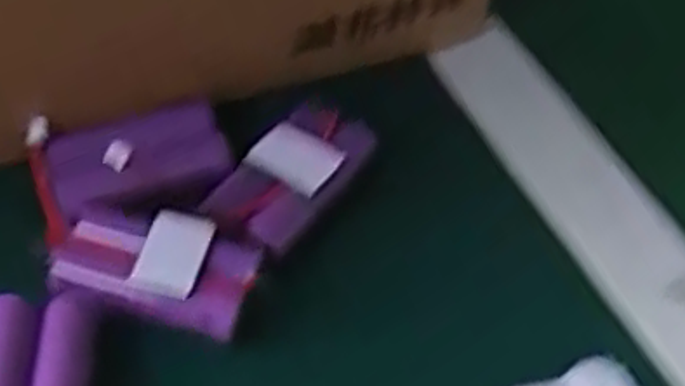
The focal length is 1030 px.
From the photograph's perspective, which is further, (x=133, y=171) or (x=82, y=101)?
(x=82, y=101)

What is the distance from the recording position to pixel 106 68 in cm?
47.5

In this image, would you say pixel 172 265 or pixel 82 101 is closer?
pixel 172 265

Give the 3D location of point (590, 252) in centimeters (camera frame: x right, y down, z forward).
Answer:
(8.9, 2.2, 37.7)

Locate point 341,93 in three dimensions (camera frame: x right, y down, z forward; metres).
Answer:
(0.000, -0.040, 0.412)

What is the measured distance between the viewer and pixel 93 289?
33.4cm

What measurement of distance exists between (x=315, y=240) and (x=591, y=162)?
5.12 inches

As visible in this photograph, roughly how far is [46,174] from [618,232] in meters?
0.215

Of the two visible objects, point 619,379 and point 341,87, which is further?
point 341,87

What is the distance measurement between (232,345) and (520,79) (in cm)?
18.8

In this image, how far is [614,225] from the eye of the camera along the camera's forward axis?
39.7cm

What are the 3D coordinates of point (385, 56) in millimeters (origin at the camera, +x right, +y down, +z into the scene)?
(18, -58, 436)

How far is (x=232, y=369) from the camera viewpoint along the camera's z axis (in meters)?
0.339

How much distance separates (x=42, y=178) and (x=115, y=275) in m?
0.059

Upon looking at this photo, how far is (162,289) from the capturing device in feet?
1.097

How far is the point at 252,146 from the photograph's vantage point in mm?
379

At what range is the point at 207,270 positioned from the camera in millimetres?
344

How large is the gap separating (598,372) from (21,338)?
184mm

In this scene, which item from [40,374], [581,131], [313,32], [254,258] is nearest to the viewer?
[40,374]

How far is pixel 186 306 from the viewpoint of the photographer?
1.100 feet

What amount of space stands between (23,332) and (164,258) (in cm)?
5.1

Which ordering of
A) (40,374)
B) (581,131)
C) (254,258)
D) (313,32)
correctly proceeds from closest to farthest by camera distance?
(40,374), (254,258), (313,32), (581,131)

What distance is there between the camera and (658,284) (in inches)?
14.88
